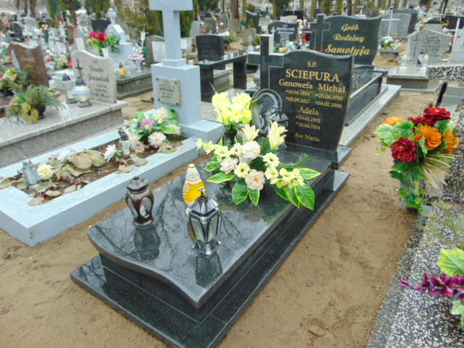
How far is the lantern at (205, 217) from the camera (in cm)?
138.5
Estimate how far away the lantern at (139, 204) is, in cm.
156.5
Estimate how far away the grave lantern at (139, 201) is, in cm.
156.5
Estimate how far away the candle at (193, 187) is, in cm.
182.8
